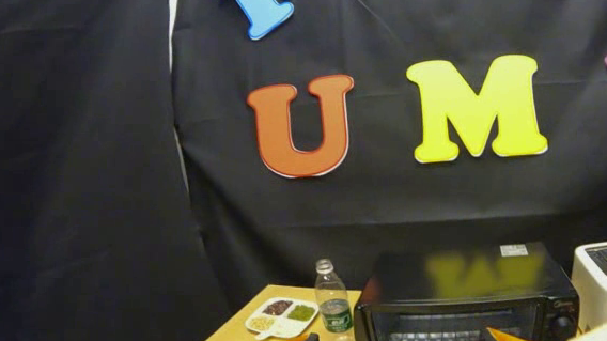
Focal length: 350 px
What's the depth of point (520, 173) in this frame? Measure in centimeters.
70.4
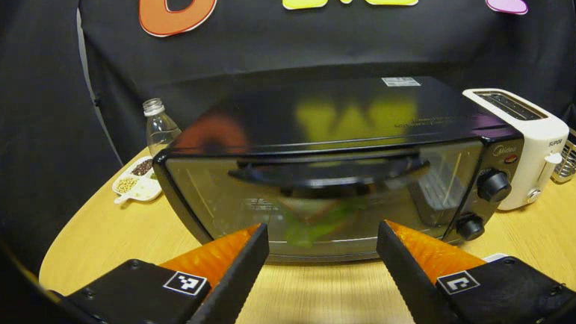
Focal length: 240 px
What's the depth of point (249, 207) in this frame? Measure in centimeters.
20.4
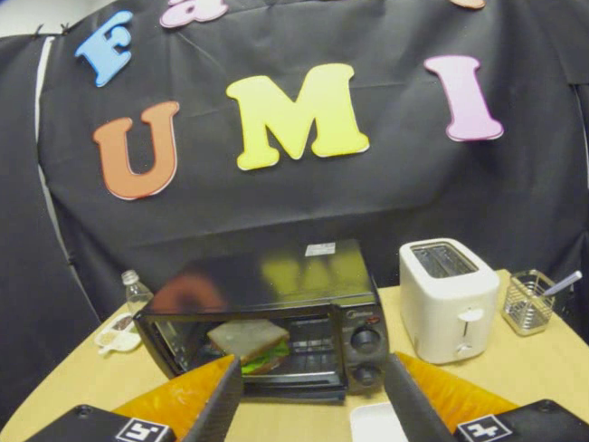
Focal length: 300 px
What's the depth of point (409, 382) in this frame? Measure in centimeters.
9.5
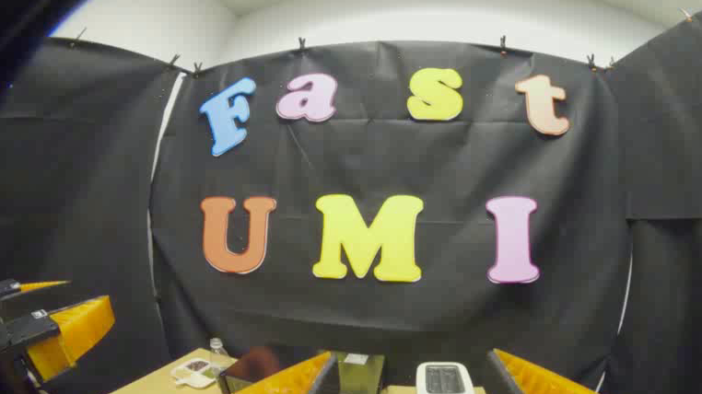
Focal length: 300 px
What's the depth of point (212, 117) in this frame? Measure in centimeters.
116.4
